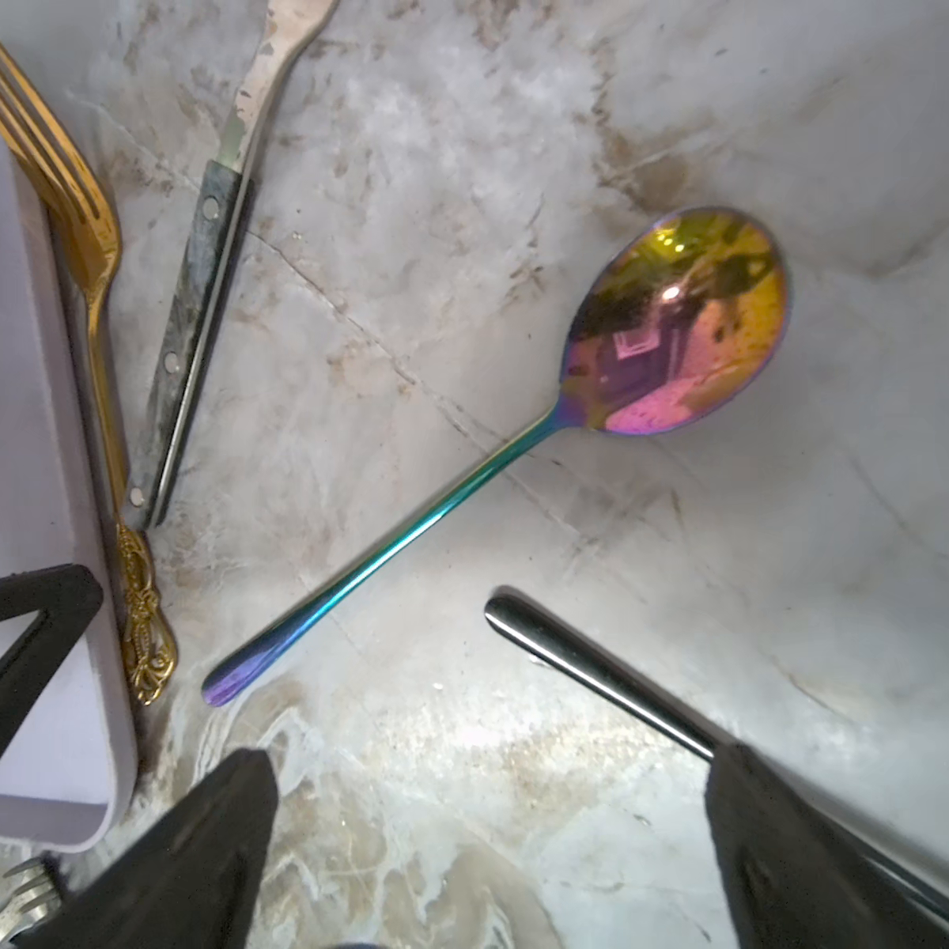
Would the teal handle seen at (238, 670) appear on the left or right if this photo were shown mirrored? Answer: right
Which edge of the photo, left or right, is the teal handle farther from? Answer: right
